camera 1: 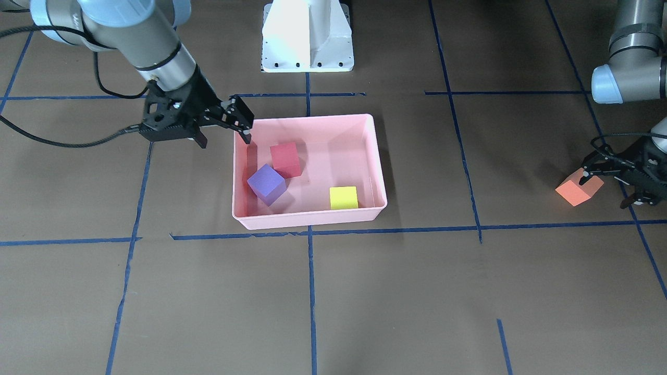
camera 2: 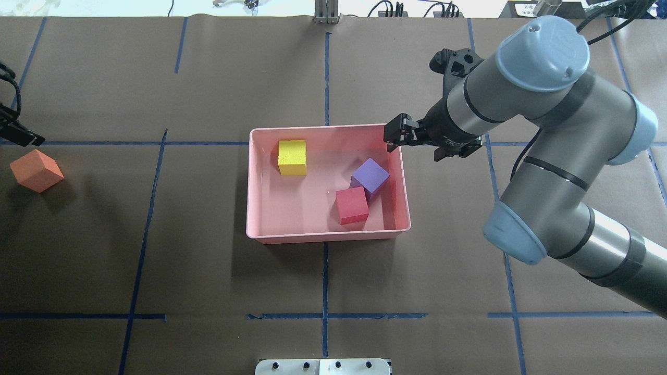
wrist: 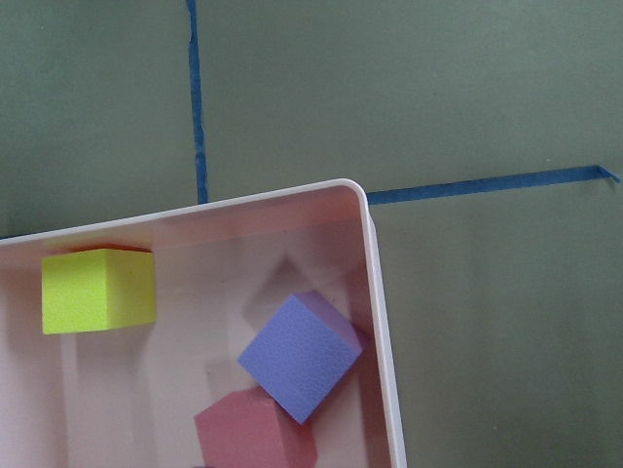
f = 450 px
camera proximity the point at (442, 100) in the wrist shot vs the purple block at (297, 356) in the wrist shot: the purple block at (297, 356) in the wrist shot
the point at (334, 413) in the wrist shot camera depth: 34.8 centimeters
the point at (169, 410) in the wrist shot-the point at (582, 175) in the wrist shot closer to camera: the point at (582, 175) in the wrist shot
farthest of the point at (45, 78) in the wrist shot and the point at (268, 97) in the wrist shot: the point at (45, 78) in the wrist shot
